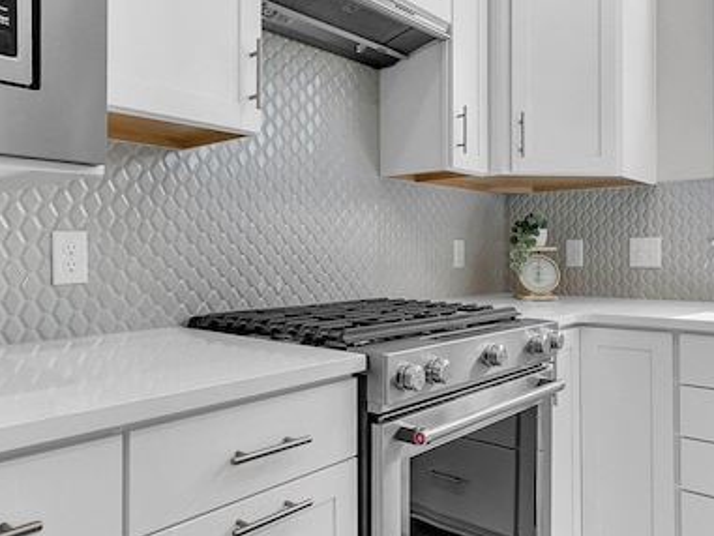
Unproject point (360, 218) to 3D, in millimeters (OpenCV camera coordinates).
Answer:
(15, -176, 2247)

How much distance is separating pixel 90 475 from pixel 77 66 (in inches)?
24.4

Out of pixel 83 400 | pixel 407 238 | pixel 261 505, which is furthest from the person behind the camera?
pixel 407 238

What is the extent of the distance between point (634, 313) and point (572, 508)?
67 centimetres

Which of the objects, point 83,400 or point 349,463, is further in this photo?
point 349,463

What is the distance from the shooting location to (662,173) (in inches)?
101

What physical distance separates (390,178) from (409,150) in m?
0.18

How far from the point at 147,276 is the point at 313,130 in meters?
0.75

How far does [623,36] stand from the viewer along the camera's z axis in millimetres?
2320

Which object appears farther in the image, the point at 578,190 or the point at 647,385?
the point at 578,190

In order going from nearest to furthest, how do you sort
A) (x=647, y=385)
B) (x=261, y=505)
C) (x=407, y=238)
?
(x=261, y=505), (x=647, y=385), (x=407, y=238)

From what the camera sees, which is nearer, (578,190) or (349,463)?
(349,463)

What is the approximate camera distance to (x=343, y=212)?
2180 millimetres

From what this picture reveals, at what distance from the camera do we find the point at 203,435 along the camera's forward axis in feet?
3.28

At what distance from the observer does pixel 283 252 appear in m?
1.99

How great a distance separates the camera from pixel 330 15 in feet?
6.16

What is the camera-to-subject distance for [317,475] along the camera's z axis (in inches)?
46.7

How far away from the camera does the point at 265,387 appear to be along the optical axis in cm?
107

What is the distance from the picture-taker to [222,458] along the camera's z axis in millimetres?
1024

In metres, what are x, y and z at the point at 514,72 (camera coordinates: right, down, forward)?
(0.58, -0.71, 2.29)

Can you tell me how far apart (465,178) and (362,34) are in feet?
2.29

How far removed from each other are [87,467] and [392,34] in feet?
5.42

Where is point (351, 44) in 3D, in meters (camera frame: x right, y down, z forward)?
(-0.02, -0.73, 2.07)
